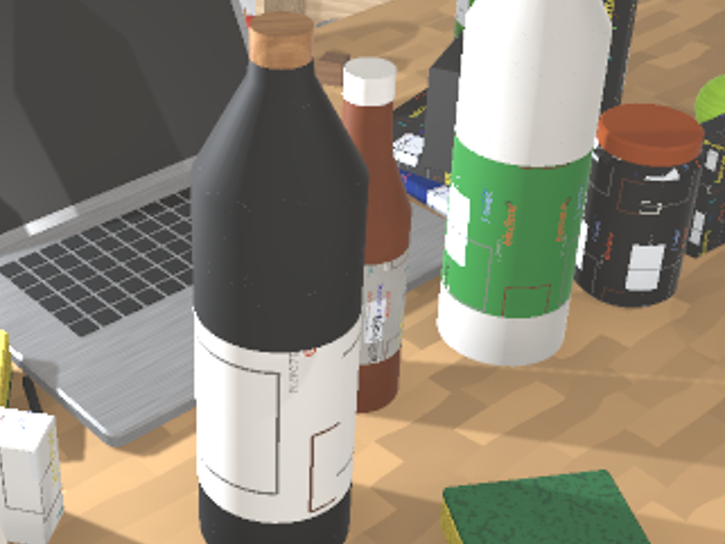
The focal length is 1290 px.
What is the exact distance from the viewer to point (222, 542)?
725mm

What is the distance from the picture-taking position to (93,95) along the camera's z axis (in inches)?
40.01

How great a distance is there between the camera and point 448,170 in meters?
1.05

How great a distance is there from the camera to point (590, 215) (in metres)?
0.94

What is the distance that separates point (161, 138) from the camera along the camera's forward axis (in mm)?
1057

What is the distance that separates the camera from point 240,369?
2.130ft

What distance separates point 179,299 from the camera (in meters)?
0.92

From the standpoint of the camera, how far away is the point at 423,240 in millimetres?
1001
